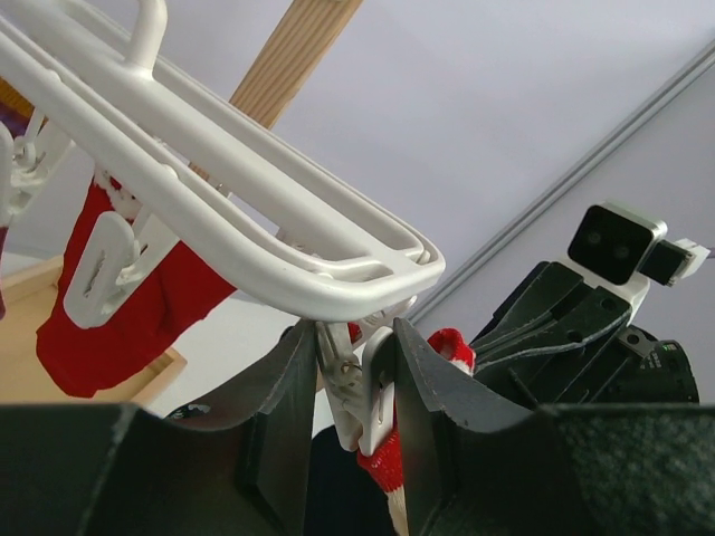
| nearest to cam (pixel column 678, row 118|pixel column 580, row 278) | pixel column 580, row 278 |
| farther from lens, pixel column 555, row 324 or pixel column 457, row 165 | pixel column 457, row 165 |
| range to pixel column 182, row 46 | 51.9 centimeters |
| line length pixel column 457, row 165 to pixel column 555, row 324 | 66.7 centimeters |
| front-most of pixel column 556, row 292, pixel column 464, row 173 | pixel column 556, row 292 |
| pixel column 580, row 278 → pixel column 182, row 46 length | 52.5 centimeters |
